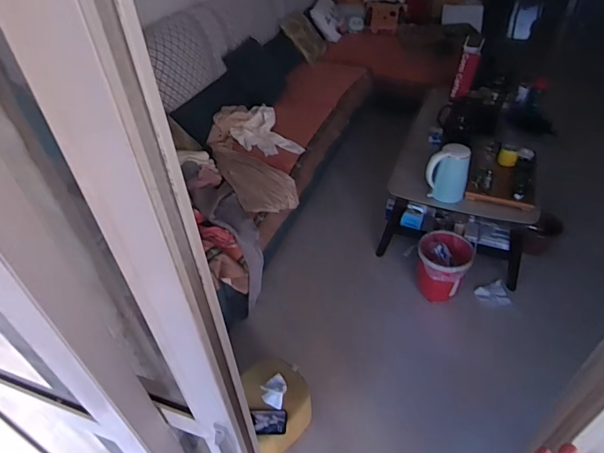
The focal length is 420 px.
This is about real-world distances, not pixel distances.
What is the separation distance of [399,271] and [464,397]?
0.647 metres

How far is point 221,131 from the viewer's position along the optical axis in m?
2.421

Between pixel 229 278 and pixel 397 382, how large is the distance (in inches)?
39.95

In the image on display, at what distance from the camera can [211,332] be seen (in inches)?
17.90

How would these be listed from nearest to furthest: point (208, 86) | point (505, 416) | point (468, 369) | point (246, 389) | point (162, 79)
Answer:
1. point (246, 389)
2. point (505, 416)
3. point (468, 369)
4. point (162, 79)
5. point (208, 86)

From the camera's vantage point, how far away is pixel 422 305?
1.996m

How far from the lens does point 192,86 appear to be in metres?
2.423

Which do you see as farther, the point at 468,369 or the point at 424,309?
the point at 424,309

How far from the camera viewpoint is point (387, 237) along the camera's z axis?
85.33 inches

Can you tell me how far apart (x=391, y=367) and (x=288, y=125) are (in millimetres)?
1481

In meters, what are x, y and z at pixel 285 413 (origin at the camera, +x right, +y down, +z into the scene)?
(-0.054, 0.601, 1.327)

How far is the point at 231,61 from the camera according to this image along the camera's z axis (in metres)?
2.727

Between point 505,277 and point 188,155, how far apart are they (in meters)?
1.647

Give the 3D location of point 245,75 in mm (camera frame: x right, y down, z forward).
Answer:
(-367, -981, 2751)

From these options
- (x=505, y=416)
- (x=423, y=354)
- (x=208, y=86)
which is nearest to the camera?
(x=505, y=416)

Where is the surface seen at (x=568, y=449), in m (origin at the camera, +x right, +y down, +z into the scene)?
(0.184, 0.154, 0.280)

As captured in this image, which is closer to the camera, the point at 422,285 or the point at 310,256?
the point at 422,285

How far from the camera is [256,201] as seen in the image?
76.01 inches

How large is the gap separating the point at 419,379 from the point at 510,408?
43.9 centimetres

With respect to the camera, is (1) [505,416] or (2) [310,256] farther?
(2) [310,256]

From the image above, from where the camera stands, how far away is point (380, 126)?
2627mm

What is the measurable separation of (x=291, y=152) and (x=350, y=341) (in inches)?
42.31

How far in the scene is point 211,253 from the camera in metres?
1.527
